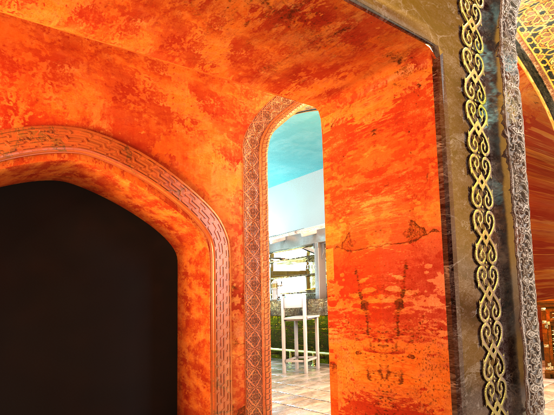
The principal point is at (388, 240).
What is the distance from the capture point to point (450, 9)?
9.30ft

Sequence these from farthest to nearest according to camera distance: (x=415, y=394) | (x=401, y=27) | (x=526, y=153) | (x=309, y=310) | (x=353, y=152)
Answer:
(x=526, y=153), (x=309, y=310), (x=353, y=152), (x=415, y=394), (x=401, y=27)

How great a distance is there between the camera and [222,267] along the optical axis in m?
4.92

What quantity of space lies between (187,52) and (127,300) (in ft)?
11.1

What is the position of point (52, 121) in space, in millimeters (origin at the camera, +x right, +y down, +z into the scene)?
(-2923, -1034, 3992)

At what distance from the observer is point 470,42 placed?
9.71 feet

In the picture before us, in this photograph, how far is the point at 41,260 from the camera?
4.49 meters

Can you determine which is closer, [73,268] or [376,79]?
[376,79]

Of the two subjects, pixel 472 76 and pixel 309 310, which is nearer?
pixel 472 76

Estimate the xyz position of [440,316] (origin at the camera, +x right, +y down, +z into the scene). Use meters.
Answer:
(0.30, 0.43, 2.60)

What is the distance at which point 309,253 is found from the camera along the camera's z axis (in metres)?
11.7

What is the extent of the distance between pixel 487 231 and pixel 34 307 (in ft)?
14.2

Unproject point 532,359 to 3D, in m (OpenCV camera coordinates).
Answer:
(0.91, 0.74, 2.88)

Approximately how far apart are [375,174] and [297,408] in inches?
139

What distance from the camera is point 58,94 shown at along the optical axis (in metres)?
4.04

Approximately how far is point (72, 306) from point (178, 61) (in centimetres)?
323

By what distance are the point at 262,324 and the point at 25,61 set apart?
325 cm

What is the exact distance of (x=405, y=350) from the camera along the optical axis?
9.09 feet

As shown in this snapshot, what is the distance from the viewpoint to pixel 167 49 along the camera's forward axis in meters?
2.53

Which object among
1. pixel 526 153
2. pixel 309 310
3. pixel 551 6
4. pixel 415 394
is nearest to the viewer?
pixel 415 394

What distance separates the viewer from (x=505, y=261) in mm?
2974

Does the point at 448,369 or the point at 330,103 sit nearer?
the point at 448,369

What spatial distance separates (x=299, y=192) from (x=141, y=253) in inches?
283
